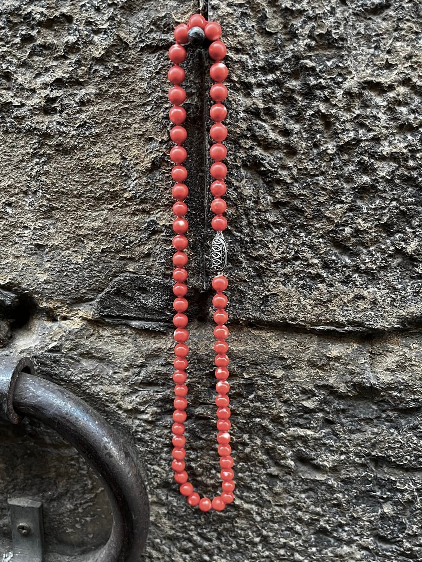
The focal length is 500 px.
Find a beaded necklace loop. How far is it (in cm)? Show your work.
Pixel: (218, 257)
Opposite edges: (194, 14), (205, 510)
Apparent size = sqrt((205 - 194)^2 + (510 - 14)^2) = 496 px
Actual size ≈ 24.5 cm
Depth = focal length * actual size / apparent size = 500 * 24.5 / 496 = 24.7 cm
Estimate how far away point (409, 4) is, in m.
0.23
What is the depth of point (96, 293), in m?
0.27
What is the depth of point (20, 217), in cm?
27.1
